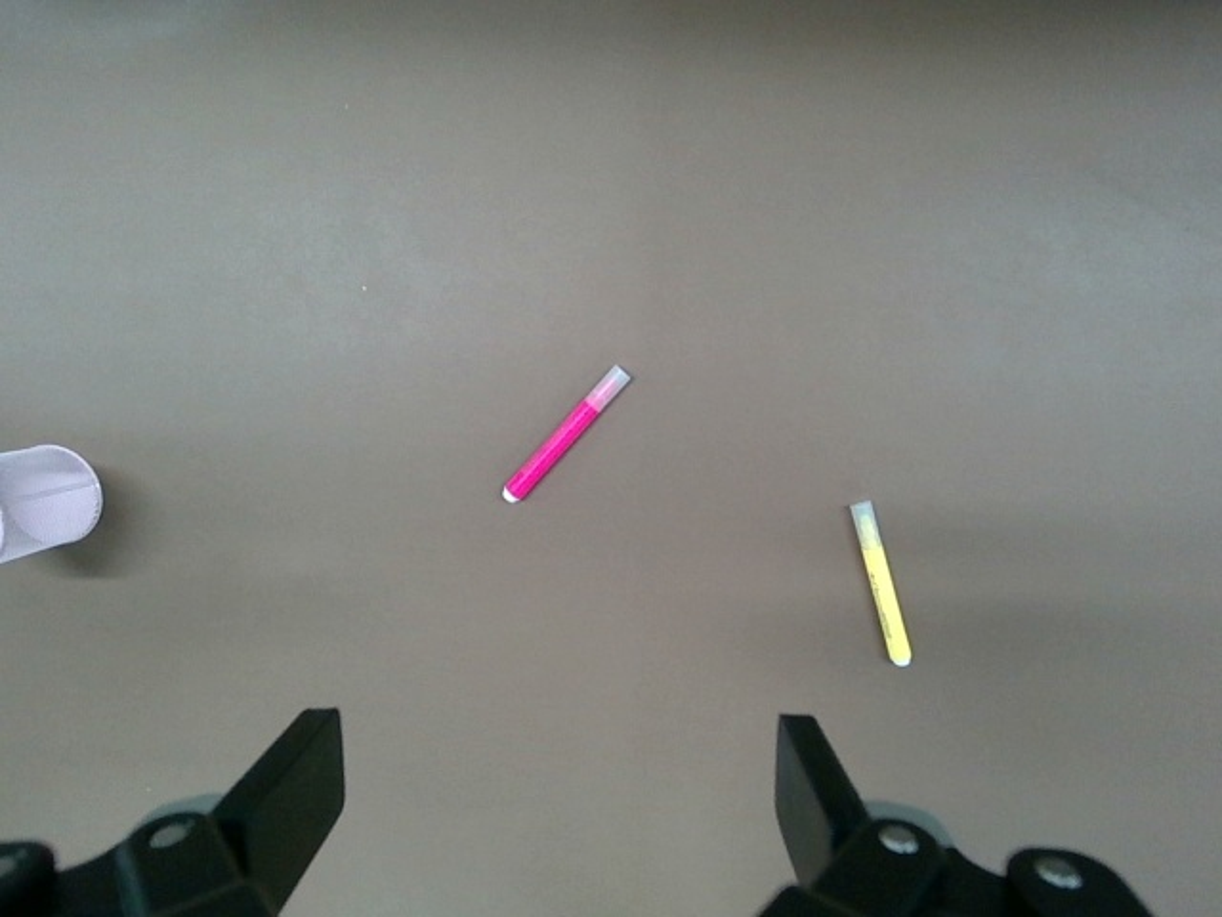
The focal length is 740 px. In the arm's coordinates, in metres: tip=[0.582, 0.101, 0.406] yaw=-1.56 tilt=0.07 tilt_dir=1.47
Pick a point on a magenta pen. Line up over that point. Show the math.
Magenta pen: at (592, 405)
Spot straight below the gripper: (634, 480)
Offset right in the image ≈ -0.030 m
Offset up in the image ≈ 0.058 m
Image right, in the arm's axes = (cos(yaw), sin(yaw)) = (cos(-1.56), sin(-1.56)) = (0.011, -1.000)
Image up, in the arm's axes = (-sin(yaw), cos(yaw)) = (1.000, 0.011)
Move = offset right * image right + offset up * image up = -0.030 * (0.011, -1.000) + 0.058 * (1.000, 0.011) = (0.058, 0.031) m
Target = tip + move = (0.582, 0.101) + (0.058, 0.031) = (0.640, 0.132) m
Distance to move = sqrt(0.058^2 + 0.031^2) = 0.066 m
Lined up already (within 0.02 m)? 0.066 >= 0.02, so no
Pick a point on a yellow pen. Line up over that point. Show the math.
Yellow pen: at (863, 511)
Spot straight below the gripper: (634, 480)
Offset right in the image ≈ 0.176 m
Offset up in the image ≈ -0.024 m
Image right, in the arm's axes = (cos(yaw), sin(yaw)) = (cos(-1.56), sin(-1.56)) = (0.011, -1.000)
Image up, in the arm's axes = (-sin(yaw), cos(yaw)) = (1.000, 0.011)
Move = offset right * image right + offset up * image up = 0.176 * (0.011, -1.000) + (-0.024) * (1.000, 0.011) = (-0.022, -0.176) m
Target = tip + move = (0.582, 0.101) + (-0.022, -0.176) = (0.560, -0.075) m
Distance to move = sqrt((-0.022)^2 + (-0.176)^2) = 0.177 m
Lined up already (within 0.02 m)? 0.177 >= 0.02, so no
